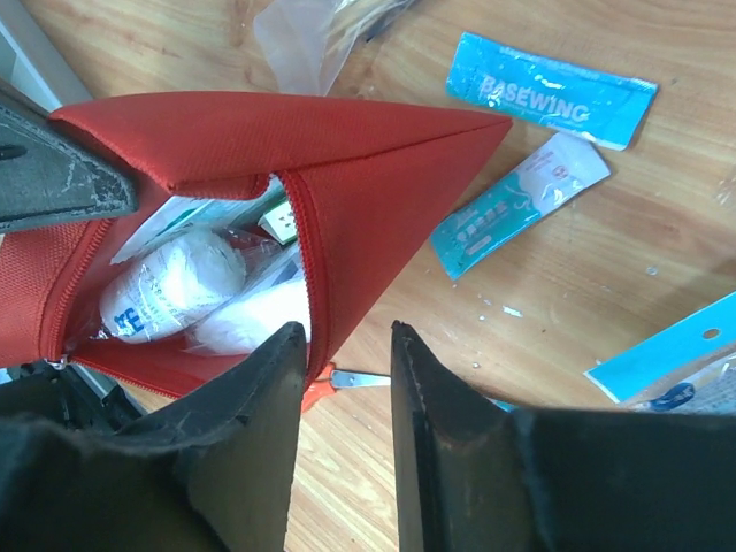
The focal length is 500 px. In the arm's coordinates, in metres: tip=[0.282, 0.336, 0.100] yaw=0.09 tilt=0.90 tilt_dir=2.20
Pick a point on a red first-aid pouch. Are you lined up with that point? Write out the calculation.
Red first-aid pouch: pixel (375, 161)
Going straight down, the gripper lands at: (342, 332)
Offset right in the image ≈ 0.010 m
Offset up in the image ≈ 0.050 m
Image right, in the arm's axes = (cos(yaw), sin(yaw)) = (cos(0.09), sin(0.09)) = (0.996, 0.090)
Image up, in the arm's axes = (-sin(yaw), cos(yaw)) = (-0.090, 0.996)
Move = offset right × image right + offset up × image up = 0.010 × (0.996, 0.090) + 0.050 × (-0.090, 0.996) = (0.005, 0.051) m
Goal = tip + move = (0.282, 0.336) + (0.005, 0.051) = (0.287, 0.387) m
Length of the move = √(0.005² + 0.051²) = 0.051 m
Lined up (within 0.02 m)? 0.051 ≥ 0.02, so no
